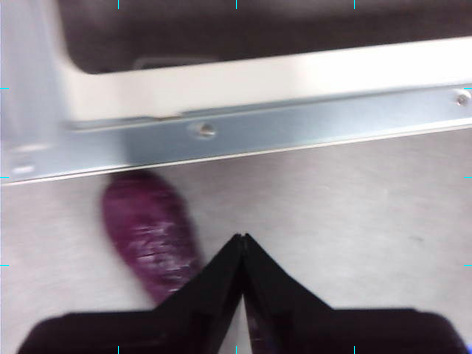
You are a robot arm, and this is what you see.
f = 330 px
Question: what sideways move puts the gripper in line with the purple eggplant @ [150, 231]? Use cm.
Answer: Left: 4.9 cm.

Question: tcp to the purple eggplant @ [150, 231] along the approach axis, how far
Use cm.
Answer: Approx. 5.1 cm.

